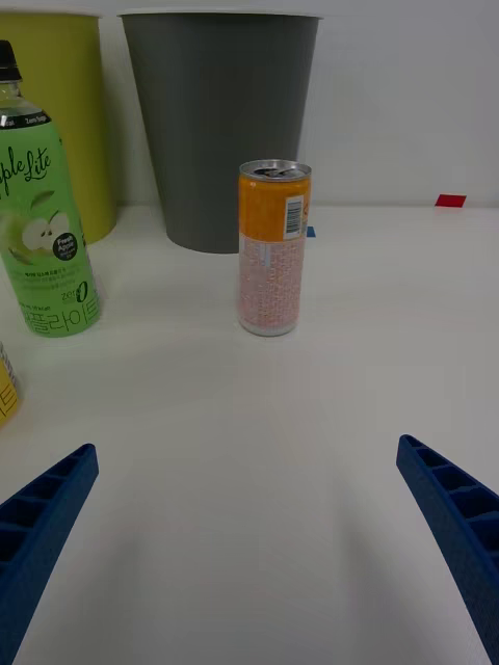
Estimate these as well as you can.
Let me know the depth of pixel (x=140, y=383).
a) 8.3 cm
b) 30.1 cm
c) 19.6 cm
d) 12.7 cm
Answer:
b)
Quick sanity check: pixel (x=112, y=383) more than 10 cm out from the camera?
a) Yes
b) No
Answer:
a)
dist pixel (x=112, y=383) to the orange can at pixel (x=273, y=247)?
a) 47.1 cm
b) 15.5 cm
c) 27.0 cm
Answer:
b)
Pixel (x=16, y=219) and pixel (x=357, y=270): which one is nearer to the camera?
a) pixel (x=357, y=270)
b) pixel (x=16, y=219)
Answer:
b)
How far does the camera sit from the orange can at pixel (x=273, y=247)?
a) 61.4 cm
b) 29.9 cm
Answer:
b)
